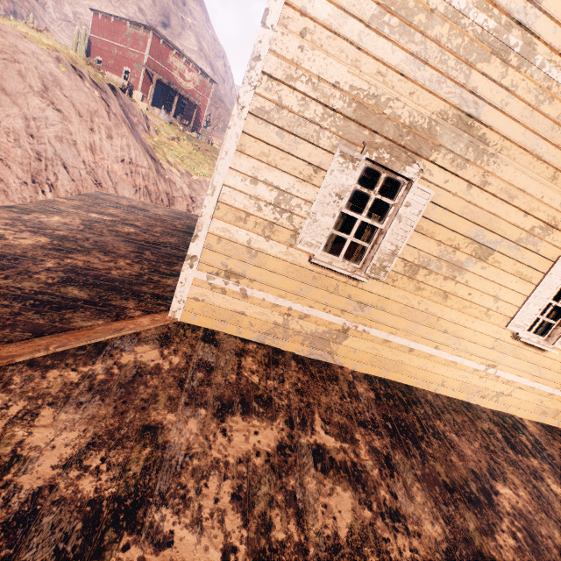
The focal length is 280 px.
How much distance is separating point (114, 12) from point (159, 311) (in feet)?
235

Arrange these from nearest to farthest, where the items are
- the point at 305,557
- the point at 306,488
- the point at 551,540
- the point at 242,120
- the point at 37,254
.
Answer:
the point at 305,557
the point at 306,488
the point at 242,120
the point at 551,540
the point at 37,254

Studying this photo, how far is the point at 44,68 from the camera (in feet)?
45.2

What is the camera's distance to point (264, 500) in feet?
8.33

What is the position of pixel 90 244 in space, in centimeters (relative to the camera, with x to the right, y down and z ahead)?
(-384, -74, 568)

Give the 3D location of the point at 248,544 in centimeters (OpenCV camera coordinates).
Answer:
(-25, 209, 222)

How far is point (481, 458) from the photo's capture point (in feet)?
13.8

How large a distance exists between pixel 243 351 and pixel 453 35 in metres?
4.65

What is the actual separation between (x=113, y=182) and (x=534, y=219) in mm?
17504

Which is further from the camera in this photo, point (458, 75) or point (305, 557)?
point (458, 75)

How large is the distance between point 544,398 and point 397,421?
12.9 ft

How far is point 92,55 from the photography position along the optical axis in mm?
28953

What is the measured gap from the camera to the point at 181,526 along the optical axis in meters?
2.15

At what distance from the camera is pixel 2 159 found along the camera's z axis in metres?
12.2

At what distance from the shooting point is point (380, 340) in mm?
4656

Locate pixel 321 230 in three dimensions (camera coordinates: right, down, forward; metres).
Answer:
(0.55, -0.67, 3.79)

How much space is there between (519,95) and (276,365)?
15.4 ft

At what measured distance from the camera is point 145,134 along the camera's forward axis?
2062 centimetres

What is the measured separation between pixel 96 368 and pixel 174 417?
3.25 ft

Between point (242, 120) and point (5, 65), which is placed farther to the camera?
point (5, 65)

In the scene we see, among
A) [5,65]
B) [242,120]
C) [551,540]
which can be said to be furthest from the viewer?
[5,65]

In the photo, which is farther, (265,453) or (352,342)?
(352,342)

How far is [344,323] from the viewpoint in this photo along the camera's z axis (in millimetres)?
4441
